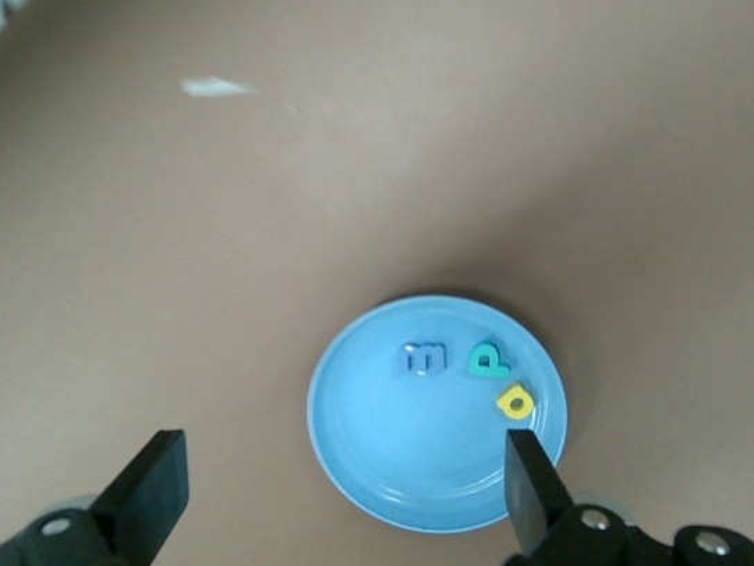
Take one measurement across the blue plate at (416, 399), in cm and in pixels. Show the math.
Physical size: about 19.6 cm
Opposite edges: (351, 500), (519, 323)
Size in the image = sqrt((519 - 351)^2 + (500 - 323)^2) = 244 px
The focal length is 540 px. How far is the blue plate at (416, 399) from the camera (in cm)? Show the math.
Depth = focal length * physical size / size in the image = 540 * 19.6 / 244 = 43.4 cm
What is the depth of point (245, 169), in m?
0.416
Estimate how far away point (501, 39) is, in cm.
38.7
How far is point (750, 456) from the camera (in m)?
0.423
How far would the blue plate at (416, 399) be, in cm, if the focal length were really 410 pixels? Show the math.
Depth = focal length * physical size / size in the image = 410 * 19.6 / 244 = 32.9 cm
